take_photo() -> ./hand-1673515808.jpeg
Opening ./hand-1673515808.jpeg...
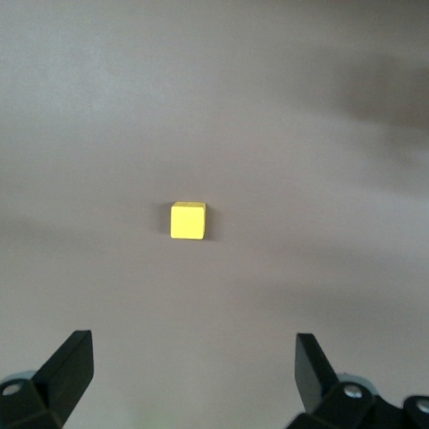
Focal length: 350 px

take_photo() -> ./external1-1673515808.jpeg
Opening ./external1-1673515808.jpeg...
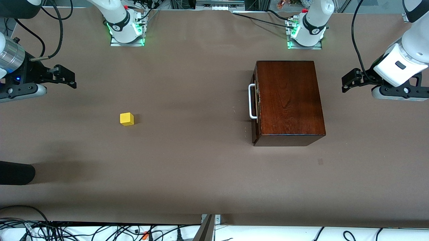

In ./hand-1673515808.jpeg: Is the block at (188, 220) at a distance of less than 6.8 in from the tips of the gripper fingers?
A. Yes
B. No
B
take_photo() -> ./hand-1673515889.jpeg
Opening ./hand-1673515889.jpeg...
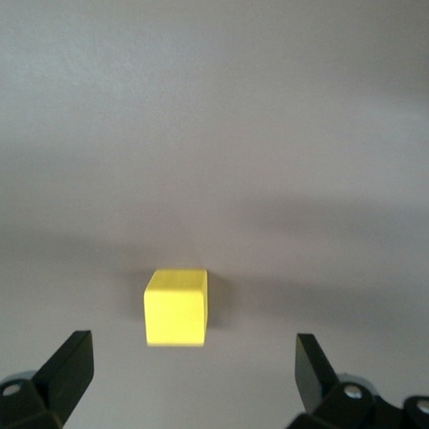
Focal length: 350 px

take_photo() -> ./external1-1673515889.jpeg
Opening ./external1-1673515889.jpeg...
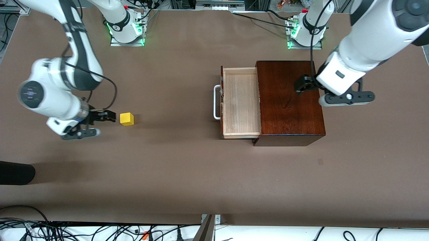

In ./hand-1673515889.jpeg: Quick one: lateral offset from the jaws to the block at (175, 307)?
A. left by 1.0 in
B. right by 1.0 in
A
